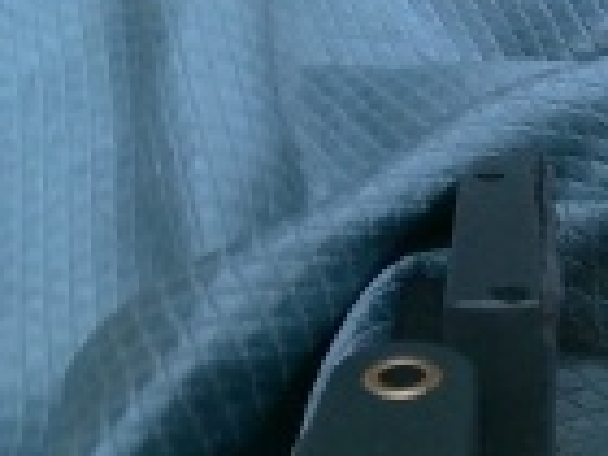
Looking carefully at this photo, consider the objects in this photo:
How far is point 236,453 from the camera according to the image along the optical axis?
0.095 metres

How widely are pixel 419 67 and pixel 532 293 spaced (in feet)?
0.183

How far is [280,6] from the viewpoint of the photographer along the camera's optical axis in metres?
0.133

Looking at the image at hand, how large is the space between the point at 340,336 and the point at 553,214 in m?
0.024

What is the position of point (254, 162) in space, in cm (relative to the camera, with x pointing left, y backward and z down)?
(0.5, -10.9, -0.7)

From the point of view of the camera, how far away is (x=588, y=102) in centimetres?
10.2

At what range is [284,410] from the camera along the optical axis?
0.095m

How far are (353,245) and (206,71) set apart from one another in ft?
0.123

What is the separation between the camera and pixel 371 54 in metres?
0.130

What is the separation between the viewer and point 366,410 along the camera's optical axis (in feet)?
0.224

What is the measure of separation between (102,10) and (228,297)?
73mm

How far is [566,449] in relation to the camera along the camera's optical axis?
0.098 m

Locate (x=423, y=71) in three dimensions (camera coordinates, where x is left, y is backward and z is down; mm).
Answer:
(-16, -121, -20)

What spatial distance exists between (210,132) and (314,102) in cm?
1.5

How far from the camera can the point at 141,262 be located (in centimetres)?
13.1

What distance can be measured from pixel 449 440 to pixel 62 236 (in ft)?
0.272

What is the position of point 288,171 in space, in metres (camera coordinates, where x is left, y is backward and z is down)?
(0.001, -0.112, -0.007)

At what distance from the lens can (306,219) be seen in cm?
9.7
